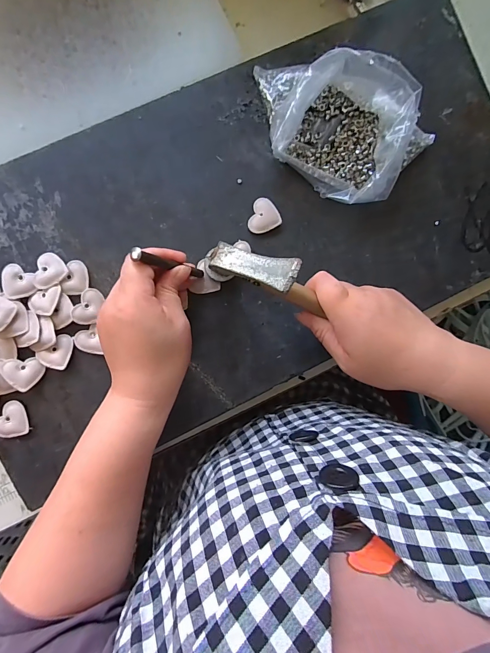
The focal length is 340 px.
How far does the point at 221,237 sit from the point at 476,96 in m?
0.302

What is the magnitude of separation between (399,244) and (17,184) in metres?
0.370

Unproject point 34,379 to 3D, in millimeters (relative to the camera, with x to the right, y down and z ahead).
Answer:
(-191, 48, 308)

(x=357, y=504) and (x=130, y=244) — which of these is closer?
(x=357, y=504)

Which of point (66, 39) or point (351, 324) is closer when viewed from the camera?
point (351, 324)

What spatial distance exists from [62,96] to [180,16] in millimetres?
138

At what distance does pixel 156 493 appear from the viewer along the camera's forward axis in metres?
0.452

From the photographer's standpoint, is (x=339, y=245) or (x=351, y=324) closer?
(x=351, y=324)

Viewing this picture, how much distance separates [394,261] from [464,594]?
272 mm

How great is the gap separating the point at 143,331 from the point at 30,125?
23.8 centimetres

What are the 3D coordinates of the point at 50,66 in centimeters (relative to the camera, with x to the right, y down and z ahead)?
(-18.1, -24.1, 31.4)

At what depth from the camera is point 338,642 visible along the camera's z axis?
0.500 ft

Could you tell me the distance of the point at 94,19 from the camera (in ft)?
1.036

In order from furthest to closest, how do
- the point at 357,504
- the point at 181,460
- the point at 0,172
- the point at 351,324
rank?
the point at 181,460 > the point at 0,172 > the point at 351,324 > the point at 357,504

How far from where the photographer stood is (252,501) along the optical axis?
208 mm

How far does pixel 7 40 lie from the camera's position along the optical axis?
1.012 ft

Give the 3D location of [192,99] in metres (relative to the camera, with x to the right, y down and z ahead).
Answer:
(-0.050, -0.217, 0.324)

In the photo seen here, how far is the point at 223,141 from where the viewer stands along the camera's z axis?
0.327 m

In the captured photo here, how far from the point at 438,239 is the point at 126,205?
1.025 feet

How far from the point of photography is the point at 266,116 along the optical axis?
0.328m

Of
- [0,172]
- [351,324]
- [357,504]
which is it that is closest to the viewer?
[357,504]

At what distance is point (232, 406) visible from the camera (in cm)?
33.3

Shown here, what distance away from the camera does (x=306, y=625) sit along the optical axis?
155 millimetres
